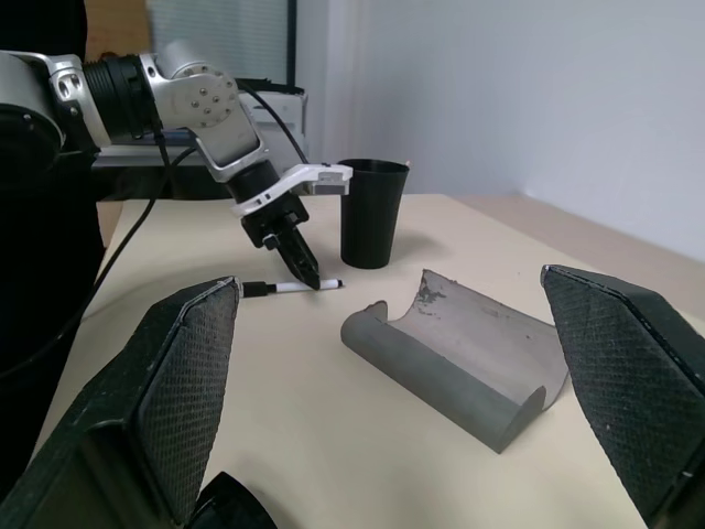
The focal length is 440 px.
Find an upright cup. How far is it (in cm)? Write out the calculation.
Position in the image: (370, 213)
Edge pixels: (340, 213), (397, 213)
Apparent span = 397 - 340 = 57 px
True span ~ 6.3 cm
Depth = focal length * true span / apparent span = 440 * 6.3 / 57 = 48.6 cm
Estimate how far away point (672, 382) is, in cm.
6.3
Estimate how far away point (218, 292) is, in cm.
8.9
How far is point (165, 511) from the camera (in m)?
0.065
